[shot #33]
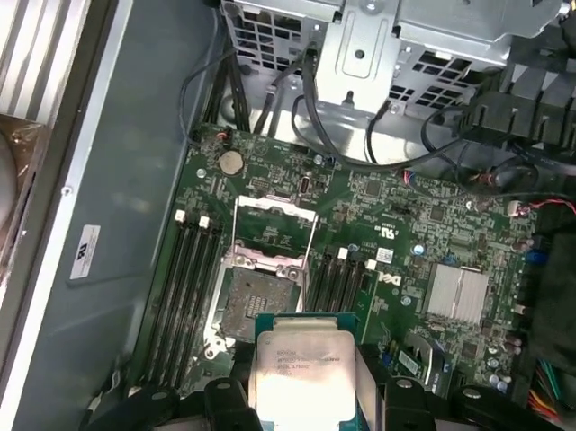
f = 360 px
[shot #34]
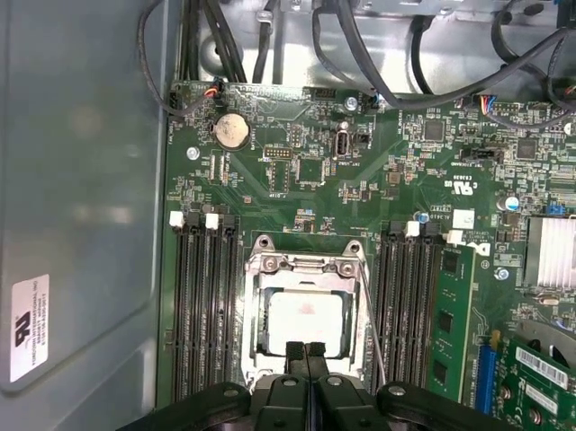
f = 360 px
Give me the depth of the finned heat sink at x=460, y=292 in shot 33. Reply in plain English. Close to 290 mm.
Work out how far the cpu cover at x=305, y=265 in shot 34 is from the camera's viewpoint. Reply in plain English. 215 mm from the camera.
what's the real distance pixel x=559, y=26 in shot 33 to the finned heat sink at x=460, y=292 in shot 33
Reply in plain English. Straight line: 198 mm.
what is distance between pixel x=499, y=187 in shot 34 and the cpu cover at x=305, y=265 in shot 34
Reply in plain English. 129 mm or so.
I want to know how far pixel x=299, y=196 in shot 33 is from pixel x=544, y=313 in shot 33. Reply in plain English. Around 210 mm.
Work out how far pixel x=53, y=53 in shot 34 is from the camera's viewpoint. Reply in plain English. Roughly 109 mm from the viewpoint.
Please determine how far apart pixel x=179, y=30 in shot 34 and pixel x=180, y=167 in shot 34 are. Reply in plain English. approx 90 mm
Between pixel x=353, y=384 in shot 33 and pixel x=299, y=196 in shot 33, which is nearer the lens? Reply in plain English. The closer one is pixel x=353, y=384 in shot 33.
